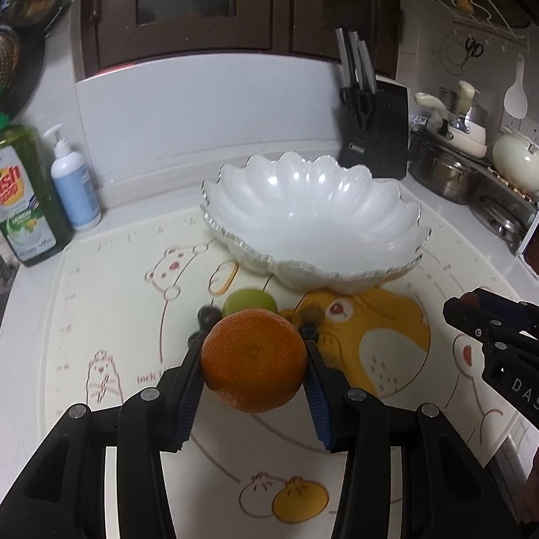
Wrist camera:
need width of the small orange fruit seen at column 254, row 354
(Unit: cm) 4.2cm
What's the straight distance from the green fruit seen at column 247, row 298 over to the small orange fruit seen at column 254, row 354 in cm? 12.0cm
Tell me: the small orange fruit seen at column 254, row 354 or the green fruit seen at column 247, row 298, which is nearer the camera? The small orange fruit
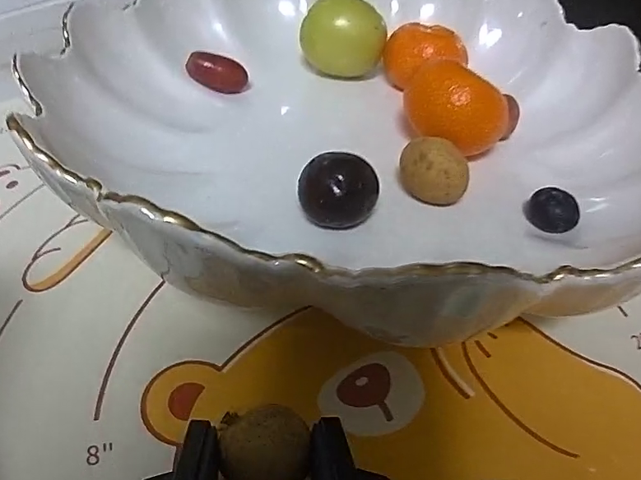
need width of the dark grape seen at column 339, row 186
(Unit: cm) 2.9cm
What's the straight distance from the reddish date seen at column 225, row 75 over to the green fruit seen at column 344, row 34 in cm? 6.7cm
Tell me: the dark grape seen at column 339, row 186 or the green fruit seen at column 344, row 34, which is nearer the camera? The dark grape
